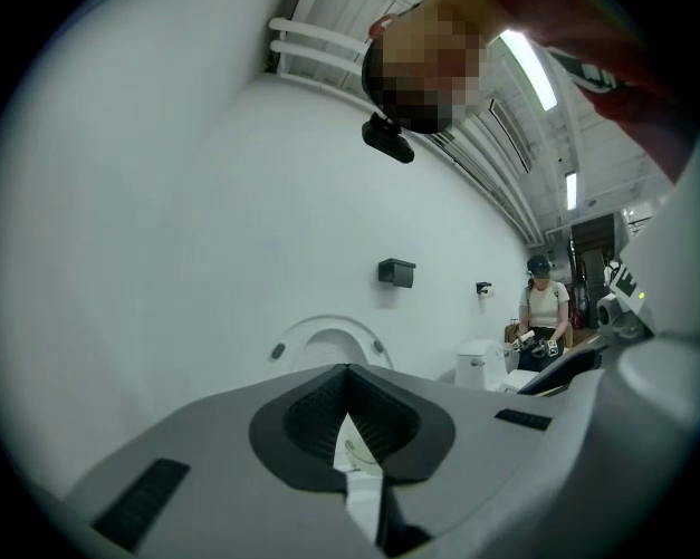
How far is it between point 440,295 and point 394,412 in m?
1.155

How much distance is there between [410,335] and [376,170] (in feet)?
3.510

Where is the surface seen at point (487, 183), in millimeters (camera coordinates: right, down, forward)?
(1953, -1379, 1814)

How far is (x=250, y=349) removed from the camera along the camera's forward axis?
553mm

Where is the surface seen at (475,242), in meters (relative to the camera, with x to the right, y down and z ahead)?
(1.264, -0.377, 1.457)

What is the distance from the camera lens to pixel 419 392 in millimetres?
68

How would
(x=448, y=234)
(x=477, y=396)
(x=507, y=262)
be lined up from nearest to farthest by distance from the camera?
(x=477, y=396)
(x=448, y=234)
(x=507, y=262)

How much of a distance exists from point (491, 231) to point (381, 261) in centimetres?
201.2

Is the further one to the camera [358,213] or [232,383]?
[358,213]

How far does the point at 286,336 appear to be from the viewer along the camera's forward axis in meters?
0.358

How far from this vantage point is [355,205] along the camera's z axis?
0.877m

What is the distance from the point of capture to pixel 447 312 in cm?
106.1

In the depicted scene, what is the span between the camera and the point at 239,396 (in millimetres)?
60

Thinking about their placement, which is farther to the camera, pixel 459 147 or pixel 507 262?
pixel 507 262

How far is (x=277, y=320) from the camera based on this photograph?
24.36 inches

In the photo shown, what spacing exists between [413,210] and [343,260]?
689 millimetres

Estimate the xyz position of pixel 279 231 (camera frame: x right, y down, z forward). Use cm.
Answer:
(-30.2, -20.7, 68.1)

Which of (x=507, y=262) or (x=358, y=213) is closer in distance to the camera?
(x=358, y=213)

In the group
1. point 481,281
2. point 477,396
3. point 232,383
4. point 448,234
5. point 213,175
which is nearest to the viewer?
point 477,396

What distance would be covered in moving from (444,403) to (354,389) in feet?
0.182

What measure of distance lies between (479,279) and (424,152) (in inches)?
54.36

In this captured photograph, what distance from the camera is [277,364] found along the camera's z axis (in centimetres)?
32.5

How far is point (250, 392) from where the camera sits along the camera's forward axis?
6.5cm
